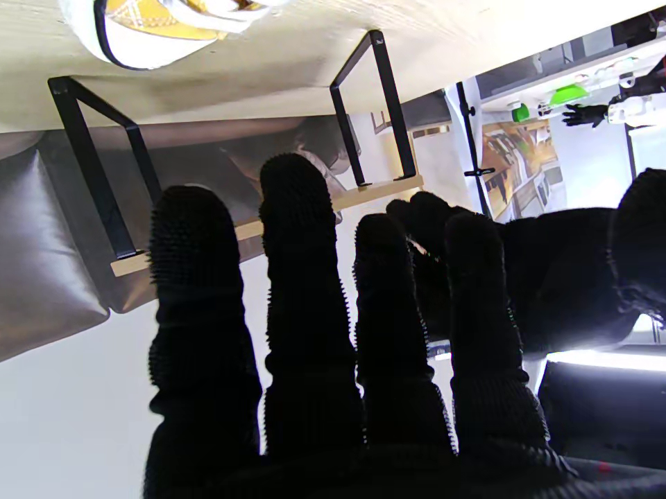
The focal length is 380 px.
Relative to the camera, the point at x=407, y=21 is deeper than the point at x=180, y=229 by 0.303m.
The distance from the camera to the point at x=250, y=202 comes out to 0.636m.
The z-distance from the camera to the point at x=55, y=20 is 0.244m.
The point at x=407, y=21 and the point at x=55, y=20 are 0.297m apart.
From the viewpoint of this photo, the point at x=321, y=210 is 0.088m away.
